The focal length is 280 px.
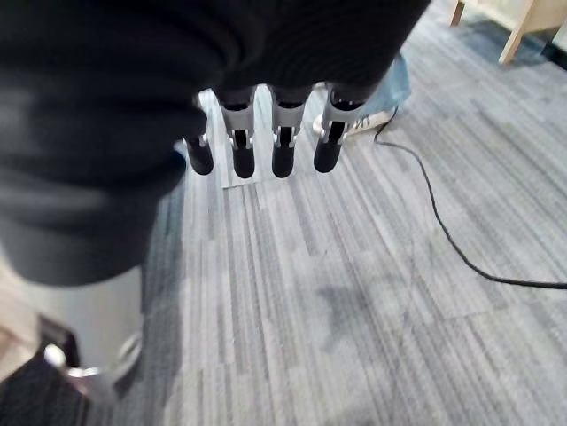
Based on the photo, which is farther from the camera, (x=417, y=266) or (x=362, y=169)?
(x=362, y=169)

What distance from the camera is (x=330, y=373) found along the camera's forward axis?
0.513 meters

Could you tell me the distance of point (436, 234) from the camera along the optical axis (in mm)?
638

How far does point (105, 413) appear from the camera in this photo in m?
0.532

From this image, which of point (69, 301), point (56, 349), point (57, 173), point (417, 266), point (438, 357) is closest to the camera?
point (57, 173)

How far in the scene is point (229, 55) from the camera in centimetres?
6.3

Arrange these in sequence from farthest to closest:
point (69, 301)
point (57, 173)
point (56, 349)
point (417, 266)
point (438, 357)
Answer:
point (417, 266)
point (438, 357)
point (56, 349)
point (69, 301)
point (57, 173)

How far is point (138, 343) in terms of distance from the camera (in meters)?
0.117

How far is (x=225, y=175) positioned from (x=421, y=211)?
562mm

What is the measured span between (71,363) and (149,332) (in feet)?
1.868

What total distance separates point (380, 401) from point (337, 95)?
0.531 metres

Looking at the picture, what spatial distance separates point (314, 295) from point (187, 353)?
0.289 m

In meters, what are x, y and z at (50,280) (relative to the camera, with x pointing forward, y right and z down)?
(0.073, -0.060, 0.014)

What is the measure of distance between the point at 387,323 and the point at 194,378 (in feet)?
1.289

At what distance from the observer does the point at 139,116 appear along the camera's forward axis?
5.9 centimetres

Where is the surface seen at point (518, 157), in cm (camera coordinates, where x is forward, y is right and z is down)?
(73.5, 64.0, -19.0)

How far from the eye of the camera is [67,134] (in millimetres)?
53

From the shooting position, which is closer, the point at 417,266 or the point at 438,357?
the point at 438,357

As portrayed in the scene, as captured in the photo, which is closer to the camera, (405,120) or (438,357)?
(438,357)

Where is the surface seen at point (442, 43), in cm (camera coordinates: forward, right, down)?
(109.1, 65.0, -73.1)

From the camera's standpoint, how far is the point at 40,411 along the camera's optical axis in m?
0.544

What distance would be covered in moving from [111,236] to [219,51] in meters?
0.052

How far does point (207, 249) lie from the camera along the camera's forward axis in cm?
72.3
